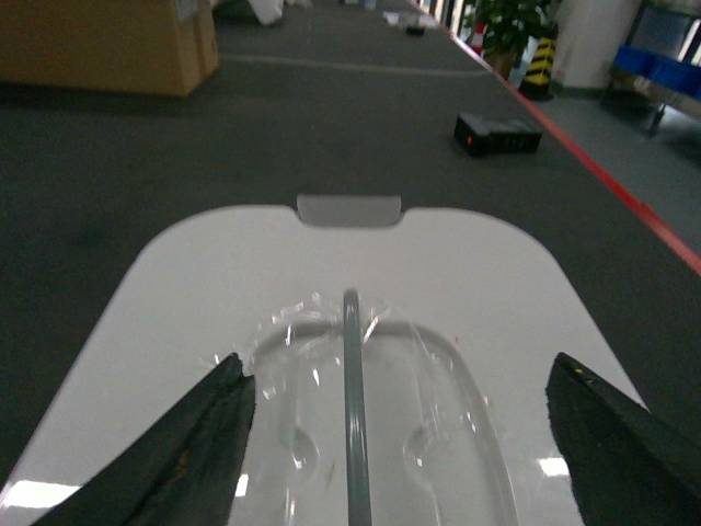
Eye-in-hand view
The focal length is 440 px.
<question>Give an estimate of the distance between the surface at (457, 265) and the surface at (85, 305). [inches]</question>
<answer>14.6</answer>
<question>Checking: how far is the surface at (493, 244) from my camera right now (inches)?</question>
<answer>8.7</answer>
<question>What's the straight distance from the surface at (481, 149) over to the surface at (207, 238) (inches)?</question>
<answer>25.7</answer>
